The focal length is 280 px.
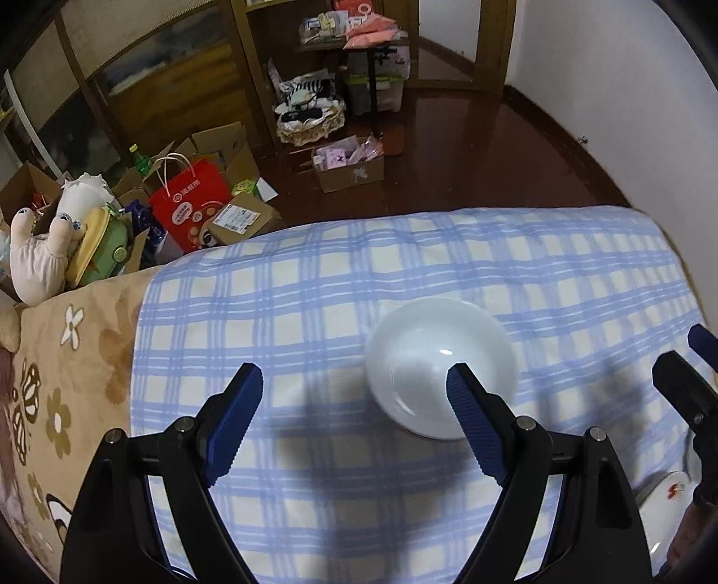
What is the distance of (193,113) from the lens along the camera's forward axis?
81.9 cm

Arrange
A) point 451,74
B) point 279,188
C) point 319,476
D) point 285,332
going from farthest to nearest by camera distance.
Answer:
point 451,74
point 279,188
point 285,332
point 319,476

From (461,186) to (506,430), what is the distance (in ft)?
3.337

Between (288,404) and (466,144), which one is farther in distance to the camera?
(466,144)

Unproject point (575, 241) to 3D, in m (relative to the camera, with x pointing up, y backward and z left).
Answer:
(0.062, -0.253, -0.267)

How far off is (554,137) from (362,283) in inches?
67.30

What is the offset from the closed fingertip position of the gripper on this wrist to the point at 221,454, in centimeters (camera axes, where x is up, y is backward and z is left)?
(-1.4, 6.4, 4.0)

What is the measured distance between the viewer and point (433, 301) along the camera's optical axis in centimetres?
21.1

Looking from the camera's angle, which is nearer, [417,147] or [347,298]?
[347,298]

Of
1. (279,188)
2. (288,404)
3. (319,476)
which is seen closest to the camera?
(319,476)

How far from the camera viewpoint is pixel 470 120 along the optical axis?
1182 millimetres

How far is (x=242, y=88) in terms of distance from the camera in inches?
30.58

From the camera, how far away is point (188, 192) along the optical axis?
0.655 m

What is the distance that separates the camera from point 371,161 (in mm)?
857

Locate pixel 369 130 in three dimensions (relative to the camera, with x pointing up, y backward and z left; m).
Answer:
(0.721, -1.079, -0.063)

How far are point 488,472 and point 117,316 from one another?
1.350 ft

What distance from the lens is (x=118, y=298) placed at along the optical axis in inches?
10.87

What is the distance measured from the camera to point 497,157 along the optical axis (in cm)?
102.1

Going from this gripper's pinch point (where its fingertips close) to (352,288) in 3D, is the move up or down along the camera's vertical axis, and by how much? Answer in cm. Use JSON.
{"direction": "up", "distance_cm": 3.9}

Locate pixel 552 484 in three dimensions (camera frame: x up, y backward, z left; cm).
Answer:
(-16.4, -14.8, -16.9)

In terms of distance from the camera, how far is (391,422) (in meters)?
0.199

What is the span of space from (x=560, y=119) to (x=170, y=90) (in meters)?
1.966

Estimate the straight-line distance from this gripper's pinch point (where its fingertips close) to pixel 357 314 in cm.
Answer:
11.2

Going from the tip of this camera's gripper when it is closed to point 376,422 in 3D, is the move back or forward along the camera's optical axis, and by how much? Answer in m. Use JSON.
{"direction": "forward", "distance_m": 0.070}

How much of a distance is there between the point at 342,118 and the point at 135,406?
111.1cm

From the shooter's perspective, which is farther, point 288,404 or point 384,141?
point 384,141

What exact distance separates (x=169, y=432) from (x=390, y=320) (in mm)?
164
